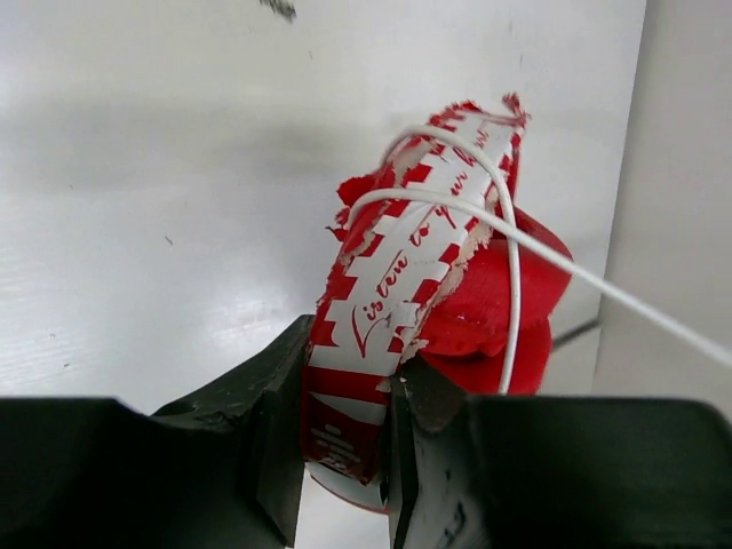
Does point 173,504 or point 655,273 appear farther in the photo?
point 655,273

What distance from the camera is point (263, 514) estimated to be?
8.2 centimetres

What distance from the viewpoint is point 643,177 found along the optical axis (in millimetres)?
658

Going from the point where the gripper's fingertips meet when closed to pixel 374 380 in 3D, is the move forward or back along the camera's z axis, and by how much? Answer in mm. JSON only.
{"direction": "back", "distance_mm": 43}

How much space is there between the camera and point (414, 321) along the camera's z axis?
10.5cm

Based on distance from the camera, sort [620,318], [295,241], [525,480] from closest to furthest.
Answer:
[525,480]
[295,241]
[620,318]

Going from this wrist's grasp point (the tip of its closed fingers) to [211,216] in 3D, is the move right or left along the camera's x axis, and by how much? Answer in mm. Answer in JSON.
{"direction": "left", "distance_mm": 104}

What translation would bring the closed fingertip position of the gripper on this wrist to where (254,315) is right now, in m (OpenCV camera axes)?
(-0.083, 0.013, 0.210)

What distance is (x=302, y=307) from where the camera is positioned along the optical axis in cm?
38.5

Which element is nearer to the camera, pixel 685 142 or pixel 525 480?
pixel 525 480

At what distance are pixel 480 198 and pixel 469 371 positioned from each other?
5.6cm

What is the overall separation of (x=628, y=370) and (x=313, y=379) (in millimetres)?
766

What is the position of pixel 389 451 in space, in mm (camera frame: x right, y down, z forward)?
(6, 43, 112)

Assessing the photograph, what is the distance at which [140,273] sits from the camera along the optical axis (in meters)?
0.30

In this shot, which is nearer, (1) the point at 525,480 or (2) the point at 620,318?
(1) the point at 525,480

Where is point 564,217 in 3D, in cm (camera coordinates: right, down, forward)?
(26.8, -8.2, 60.3)

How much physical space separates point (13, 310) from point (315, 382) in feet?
0.81

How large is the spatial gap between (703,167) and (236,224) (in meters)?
0.62

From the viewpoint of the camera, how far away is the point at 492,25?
439 mm

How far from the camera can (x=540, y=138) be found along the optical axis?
1.736 ft

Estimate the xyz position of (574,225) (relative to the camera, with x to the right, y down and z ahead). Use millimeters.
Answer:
(292, -74, 625)

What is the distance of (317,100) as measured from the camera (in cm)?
34.6

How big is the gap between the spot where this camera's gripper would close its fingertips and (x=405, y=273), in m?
0.05

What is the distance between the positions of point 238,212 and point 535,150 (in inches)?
14.60

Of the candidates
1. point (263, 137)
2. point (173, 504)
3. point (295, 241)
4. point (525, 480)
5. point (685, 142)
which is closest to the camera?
point (525, 480)

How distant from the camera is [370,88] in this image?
372 mm

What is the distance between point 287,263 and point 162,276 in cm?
9.6
